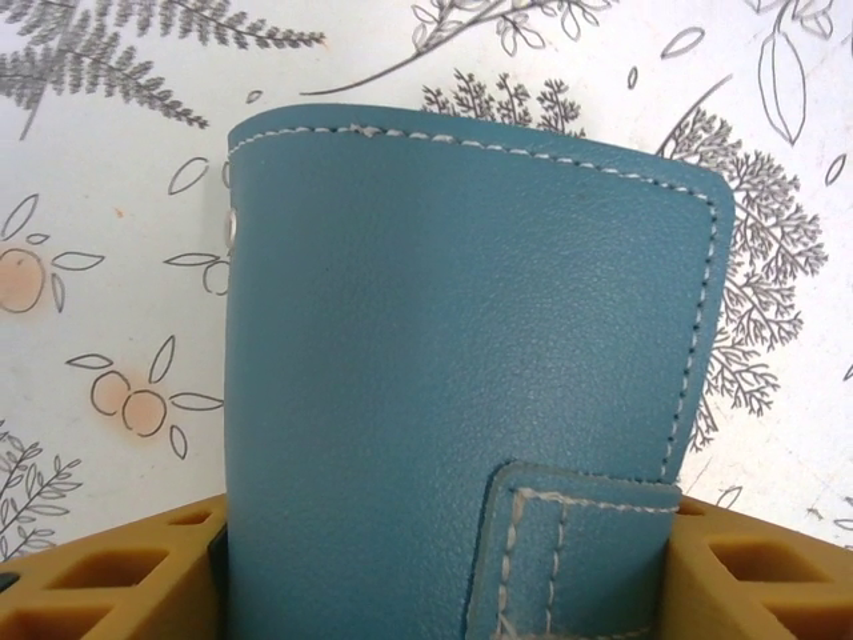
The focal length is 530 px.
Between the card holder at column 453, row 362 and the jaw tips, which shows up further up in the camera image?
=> the card holder at column 453, row 362
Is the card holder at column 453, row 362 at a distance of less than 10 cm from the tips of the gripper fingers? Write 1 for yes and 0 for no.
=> 1
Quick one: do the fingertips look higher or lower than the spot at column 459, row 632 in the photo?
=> higher
